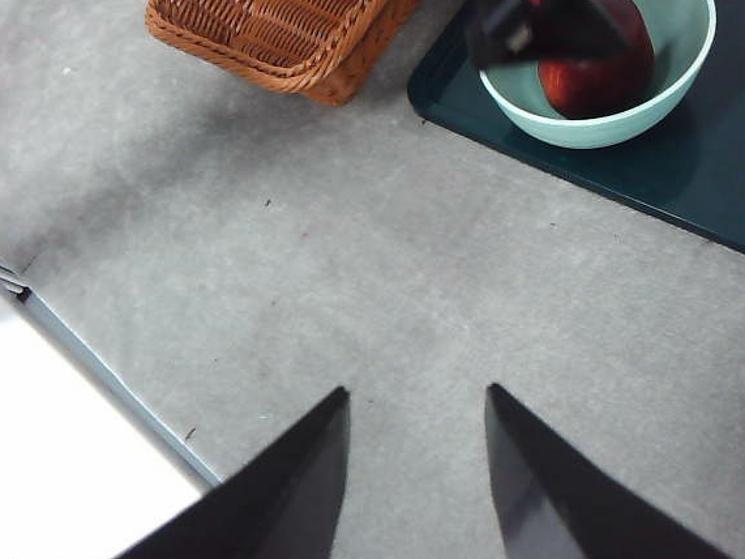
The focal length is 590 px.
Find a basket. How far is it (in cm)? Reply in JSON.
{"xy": [278, 29], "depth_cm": 46.8}
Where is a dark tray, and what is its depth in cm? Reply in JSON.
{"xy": [727, 170], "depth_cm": 31.3}
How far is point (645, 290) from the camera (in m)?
0.305
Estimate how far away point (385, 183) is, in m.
0.385
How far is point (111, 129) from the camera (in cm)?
49.8
